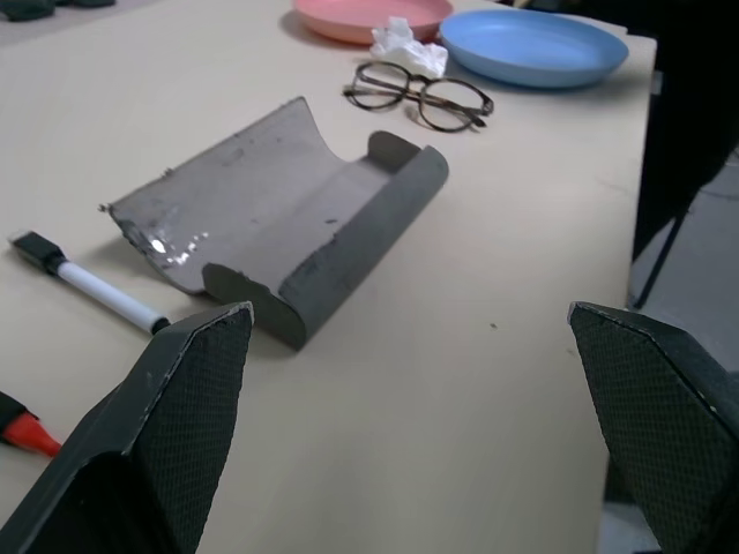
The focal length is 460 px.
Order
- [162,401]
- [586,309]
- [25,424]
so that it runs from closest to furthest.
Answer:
[162,401] → [586,309] → [25,424]

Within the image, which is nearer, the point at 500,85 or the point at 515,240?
the point at 515,240

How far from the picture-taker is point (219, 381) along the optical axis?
0.08 m

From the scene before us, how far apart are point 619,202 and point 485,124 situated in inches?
4.74

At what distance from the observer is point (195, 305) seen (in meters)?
0.22

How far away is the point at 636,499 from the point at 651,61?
595 mm

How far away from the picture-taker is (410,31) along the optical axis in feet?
1.43

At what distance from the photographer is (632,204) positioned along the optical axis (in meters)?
0.30

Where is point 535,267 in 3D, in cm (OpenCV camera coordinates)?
(9.1, -0.6, 25.1)

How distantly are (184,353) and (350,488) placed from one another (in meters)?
0.11

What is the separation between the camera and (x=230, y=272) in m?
0.19

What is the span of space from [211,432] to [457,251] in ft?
0.66

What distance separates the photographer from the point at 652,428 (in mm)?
72

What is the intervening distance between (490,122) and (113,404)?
1.224 feet

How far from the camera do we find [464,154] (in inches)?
13.30

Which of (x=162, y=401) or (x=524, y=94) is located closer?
(x=162, y=401)

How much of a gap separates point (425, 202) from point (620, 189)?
0.15m

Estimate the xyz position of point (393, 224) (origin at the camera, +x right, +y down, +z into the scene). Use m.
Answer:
(0.013, -0.029, 0.245)

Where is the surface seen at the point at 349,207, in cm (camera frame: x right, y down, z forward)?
(-1.2, -4.2, 27.0)

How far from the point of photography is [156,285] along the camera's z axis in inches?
8.92

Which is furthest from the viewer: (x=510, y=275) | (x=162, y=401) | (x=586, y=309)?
(x=510, y=275)

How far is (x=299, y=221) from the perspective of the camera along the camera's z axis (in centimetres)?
26.1

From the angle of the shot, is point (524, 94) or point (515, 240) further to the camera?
point (524, 94)
